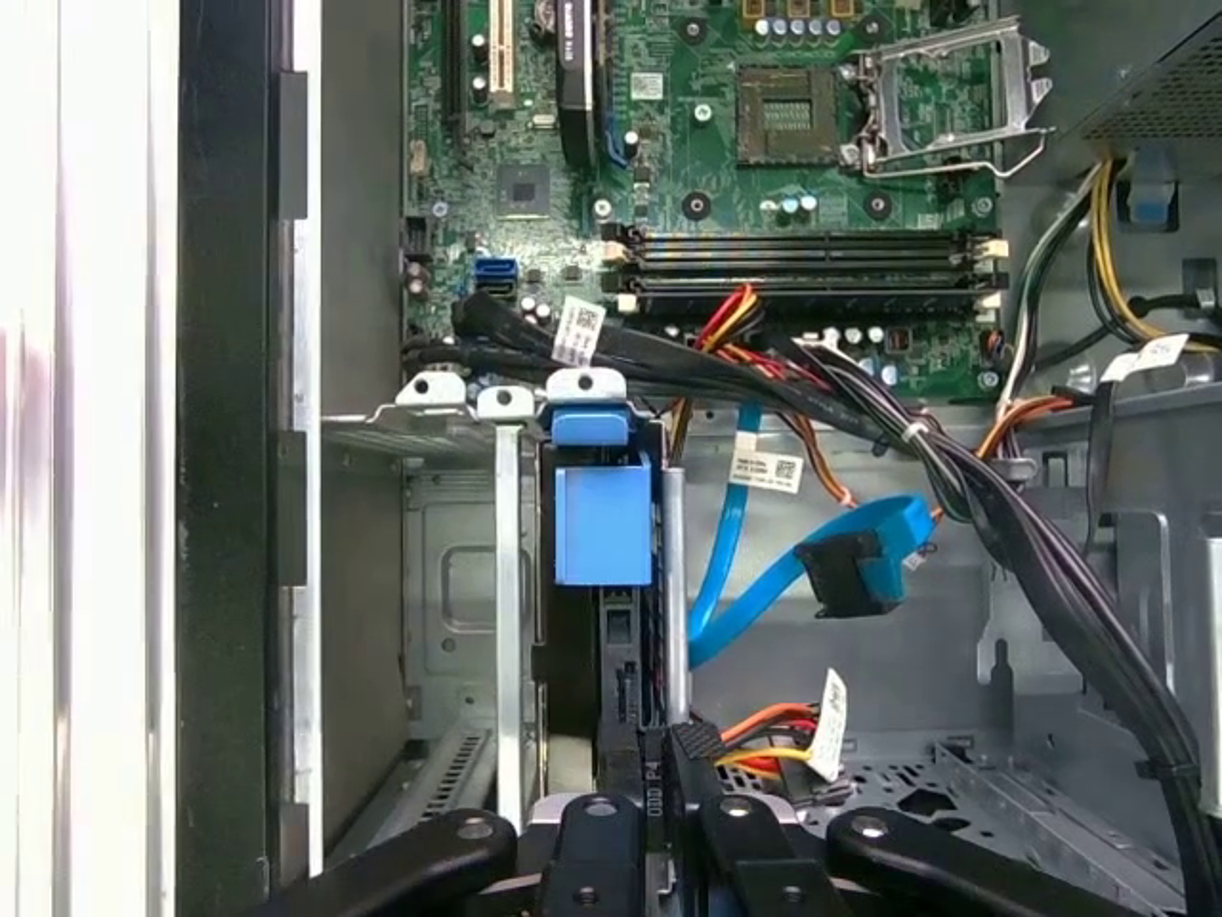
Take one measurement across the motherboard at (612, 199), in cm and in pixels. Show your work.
True span: about 24.3 cm
Edge pixels: (405, 199), (995, 199)
Span in pixels = 995 - 405 = 590 px
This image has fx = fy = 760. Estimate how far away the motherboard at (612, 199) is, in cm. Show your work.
Distance = focal length * true span / span in pixels = 760 * 24.3 / 590 = 31.3 cm
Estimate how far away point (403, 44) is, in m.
0.314
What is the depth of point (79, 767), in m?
0.323
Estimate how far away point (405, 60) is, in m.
0.313
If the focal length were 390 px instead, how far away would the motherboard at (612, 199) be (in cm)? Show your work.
Distance = focal length * true span / span in pixels = 390 * 24.3 / 590 = 16.1 cm
